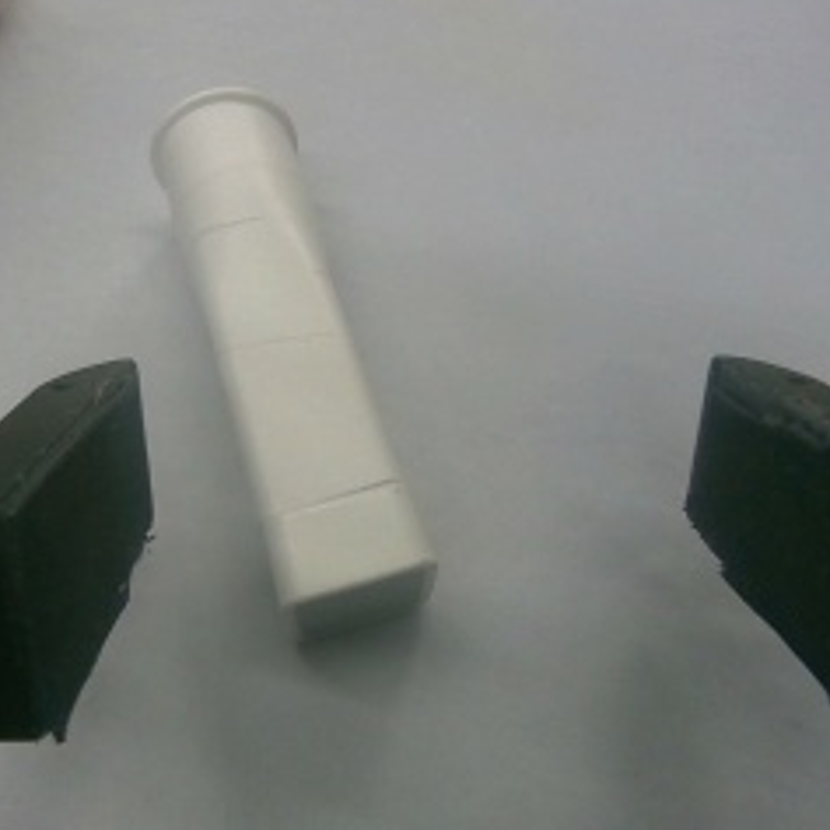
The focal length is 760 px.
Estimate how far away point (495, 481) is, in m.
0.12
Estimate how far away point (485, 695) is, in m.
0.10
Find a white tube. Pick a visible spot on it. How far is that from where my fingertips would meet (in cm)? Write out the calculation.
Where the fingertips would meet: at (426, 453), depth ~ 11.2 cm
White tube: at (348, 555), depth ~ 9.4 cm
Forward = object depth - fingertip depth = 9.4 - 11.2 = -1.8 cm
Right of the fingertips ~ -1.1 cm
Down from the fingertips ~ 1.2 cm
Distance = sqrt(forward**2 + right**2 + down**2) = sqrt((-1.8)**2 + (-1.1)**2 + 1.2**2) = 2.4 cm
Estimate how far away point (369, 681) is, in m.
0.10
